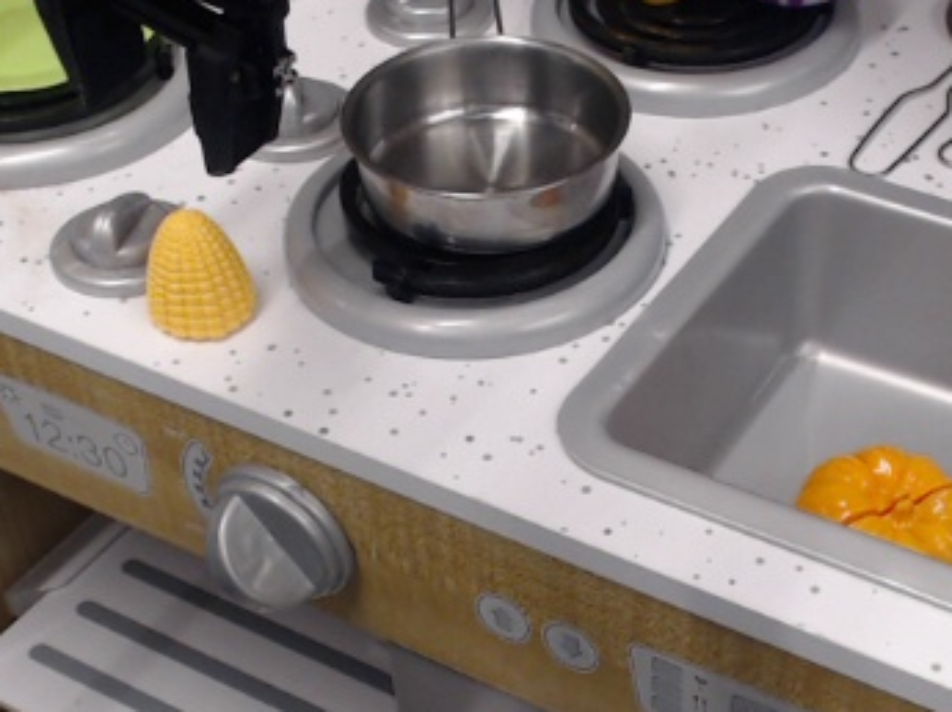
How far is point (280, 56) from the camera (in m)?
0.491
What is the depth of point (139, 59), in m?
0.552
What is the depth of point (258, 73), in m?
0.492
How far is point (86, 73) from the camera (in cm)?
53.4
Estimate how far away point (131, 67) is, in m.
0.551
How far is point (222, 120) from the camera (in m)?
0.502
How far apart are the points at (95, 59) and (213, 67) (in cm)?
7.1
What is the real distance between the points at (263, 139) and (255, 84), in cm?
3.9
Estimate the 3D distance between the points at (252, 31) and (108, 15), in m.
0.071
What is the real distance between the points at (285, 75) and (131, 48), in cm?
8.3
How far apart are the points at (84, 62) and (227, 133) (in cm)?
6.3
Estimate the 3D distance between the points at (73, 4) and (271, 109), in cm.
6.7
